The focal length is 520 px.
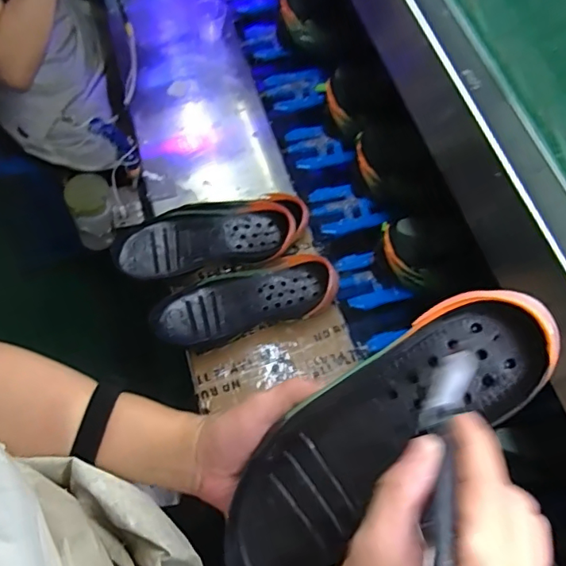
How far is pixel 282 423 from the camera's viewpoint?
0.379m

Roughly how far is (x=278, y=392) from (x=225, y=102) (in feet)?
2.417

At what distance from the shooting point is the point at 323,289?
729mm

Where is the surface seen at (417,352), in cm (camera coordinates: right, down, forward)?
(9.3, 4.9, 36.6)

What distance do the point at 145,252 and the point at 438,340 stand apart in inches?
19.72

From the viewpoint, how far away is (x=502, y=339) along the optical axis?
1.163ft

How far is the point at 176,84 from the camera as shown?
38.98 inches

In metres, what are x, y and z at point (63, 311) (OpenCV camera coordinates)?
(-0.665, 0.086, 1.510)

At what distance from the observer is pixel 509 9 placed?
530 millimetres

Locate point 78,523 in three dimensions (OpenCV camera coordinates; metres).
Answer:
(-0.137, 0.162, 0.331)

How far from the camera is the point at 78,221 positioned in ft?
2.815

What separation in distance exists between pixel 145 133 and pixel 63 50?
31.3cm

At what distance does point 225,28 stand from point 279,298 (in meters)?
0.629

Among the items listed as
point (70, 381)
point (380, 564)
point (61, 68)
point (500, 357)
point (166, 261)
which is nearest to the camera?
point (380, 564)

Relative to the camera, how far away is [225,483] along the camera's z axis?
0.390 m

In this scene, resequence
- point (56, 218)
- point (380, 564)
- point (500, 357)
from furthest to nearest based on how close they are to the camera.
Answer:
point (56, 218) → point (500, 357) → point (380, 564)

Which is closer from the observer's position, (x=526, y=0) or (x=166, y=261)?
(x=526, y=0)

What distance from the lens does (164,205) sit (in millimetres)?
859

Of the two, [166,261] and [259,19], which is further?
[259,19]

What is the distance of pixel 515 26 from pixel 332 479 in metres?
0.450

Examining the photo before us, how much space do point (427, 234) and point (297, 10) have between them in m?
0.555

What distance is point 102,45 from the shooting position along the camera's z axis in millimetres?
1249

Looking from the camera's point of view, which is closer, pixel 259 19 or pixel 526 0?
pixel 526 0
